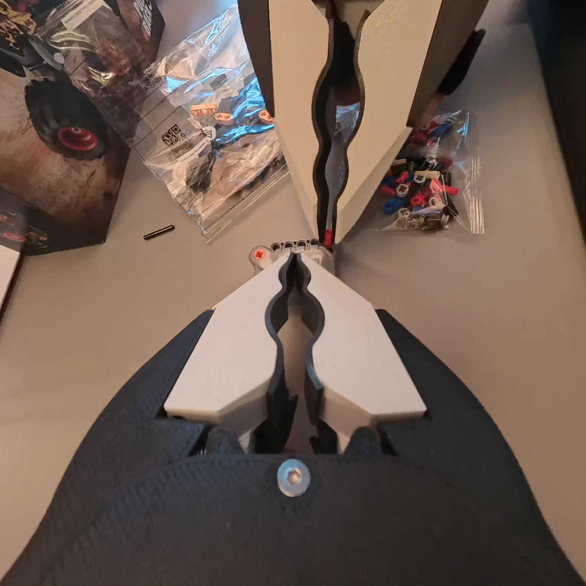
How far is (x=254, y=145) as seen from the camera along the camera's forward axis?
0.205 meters

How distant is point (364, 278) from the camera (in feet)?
0.553

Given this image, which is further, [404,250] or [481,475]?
[404,250]

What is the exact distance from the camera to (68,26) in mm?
160

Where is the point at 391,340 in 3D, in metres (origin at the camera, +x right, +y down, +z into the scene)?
(0.030, 0.014, 0.083)

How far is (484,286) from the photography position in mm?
154

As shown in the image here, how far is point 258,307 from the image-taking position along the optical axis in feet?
0.318

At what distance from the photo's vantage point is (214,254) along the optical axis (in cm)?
19.3

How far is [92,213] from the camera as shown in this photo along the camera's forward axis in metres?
0.203

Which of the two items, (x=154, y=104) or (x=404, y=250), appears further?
(x=154, y=104)

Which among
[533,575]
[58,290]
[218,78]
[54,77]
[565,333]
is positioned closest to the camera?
[533,575]

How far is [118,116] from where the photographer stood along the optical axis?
192 millimetres

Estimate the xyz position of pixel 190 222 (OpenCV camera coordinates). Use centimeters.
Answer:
(-7.6, -5.3, 20.5)

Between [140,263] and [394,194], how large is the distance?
18.4 centimetres

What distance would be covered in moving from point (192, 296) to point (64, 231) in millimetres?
102

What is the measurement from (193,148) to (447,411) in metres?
0.236

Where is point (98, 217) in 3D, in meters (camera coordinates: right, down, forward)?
(-0.145, -0.057, 0.207)

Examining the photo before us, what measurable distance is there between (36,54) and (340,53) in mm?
186

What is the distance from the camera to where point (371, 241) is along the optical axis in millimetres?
175

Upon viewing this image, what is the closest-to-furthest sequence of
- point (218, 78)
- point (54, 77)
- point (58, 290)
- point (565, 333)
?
point (565, 333) → point (54, 77) → point (58, 290) → point (218, 78)

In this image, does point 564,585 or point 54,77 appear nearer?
point 564,585

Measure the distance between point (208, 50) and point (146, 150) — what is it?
107 mm

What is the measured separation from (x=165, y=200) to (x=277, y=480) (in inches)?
8.64
